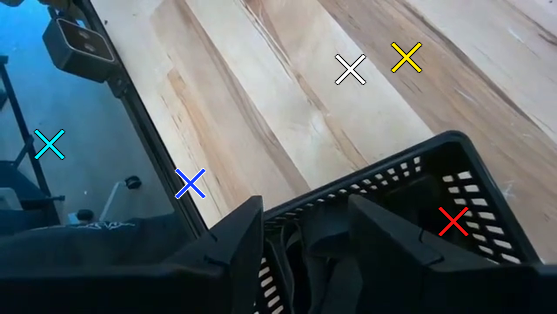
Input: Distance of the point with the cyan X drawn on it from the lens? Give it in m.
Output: 1.731
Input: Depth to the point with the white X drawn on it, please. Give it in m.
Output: 0.203
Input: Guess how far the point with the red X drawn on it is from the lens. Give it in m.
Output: 0.166
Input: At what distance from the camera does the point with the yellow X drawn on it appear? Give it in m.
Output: 0.189
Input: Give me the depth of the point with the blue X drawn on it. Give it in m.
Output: 0.252
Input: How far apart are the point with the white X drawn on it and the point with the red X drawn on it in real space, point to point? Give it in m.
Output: 0.120
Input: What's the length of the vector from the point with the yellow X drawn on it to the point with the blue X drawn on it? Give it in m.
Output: 0.200
